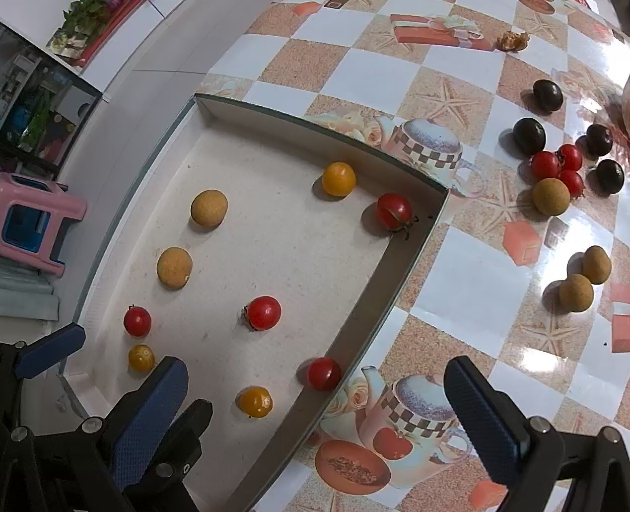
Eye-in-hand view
Determine whether the spot at (151, 196) is positioned farther from the camera than the spot at (326, 248).
A. Yes B. No
A. Yes
Determine whether the spot at (314, 226) is positioned farther from the camera than the spot at (118, 129).
A. No B. Yes
A. No
Please report the distance between the lens and the checked cloth at (452, 281).
A. 11.5 inches B. 4.3 inches C. 2.6 inches D. 7.0 inches
D. 7.0 inches
Need depth of the spot at (451, 165) from the camera.
A. 7.6 inches B. 4.3 inches
A. 7.6 inches
How far from the camera would you say the spot at (216, 504) is?
A. 10.3 inches B. 22.6 inches C. 6.9 inches D. 15.2 inches
C. 6.9 inches
How far is the spot at (477, 252) from where the picture was taken?
A. 14.6 inches B. 30.4 inches C. 3.3 inches D. 7.0 inches
D. 7.0 inches
